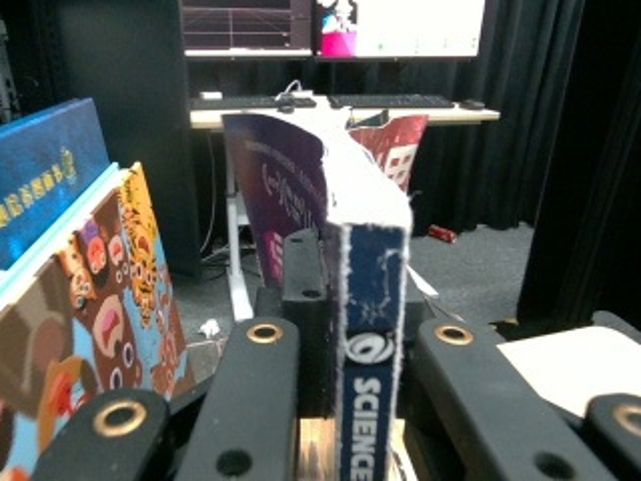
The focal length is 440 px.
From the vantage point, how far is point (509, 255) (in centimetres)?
219.1

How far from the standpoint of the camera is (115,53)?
1.395m

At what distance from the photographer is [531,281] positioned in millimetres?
1454

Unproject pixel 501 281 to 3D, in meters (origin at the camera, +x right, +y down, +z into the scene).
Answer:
(0.790, 0.181, 1.958)

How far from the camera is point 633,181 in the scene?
1.310 meters

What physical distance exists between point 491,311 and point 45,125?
5.856 ft

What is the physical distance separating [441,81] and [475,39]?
0.366 metres

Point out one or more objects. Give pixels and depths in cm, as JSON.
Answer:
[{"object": "picture book", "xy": [91, 331], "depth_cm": 15.7}]

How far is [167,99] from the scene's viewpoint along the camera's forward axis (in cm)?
135.8

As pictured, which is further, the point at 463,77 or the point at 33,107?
the point at 463,77

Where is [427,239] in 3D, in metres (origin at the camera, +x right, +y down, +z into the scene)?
(0.559, -0.005, 2.335)

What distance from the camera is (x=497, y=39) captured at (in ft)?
6.962

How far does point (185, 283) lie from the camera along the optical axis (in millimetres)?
1826

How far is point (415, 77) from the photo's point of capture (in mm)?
1970

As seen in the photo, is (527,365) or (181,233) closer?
(527,365)

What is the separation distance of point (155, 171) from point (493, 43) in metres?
1.692

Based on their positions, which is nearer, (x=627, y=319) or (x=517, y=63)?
(x=627, y=319)

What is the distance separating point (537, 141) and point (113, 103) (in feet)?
6.769
